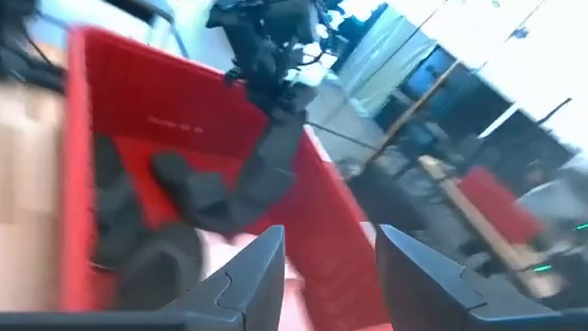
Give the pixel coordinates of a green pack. Not in view.
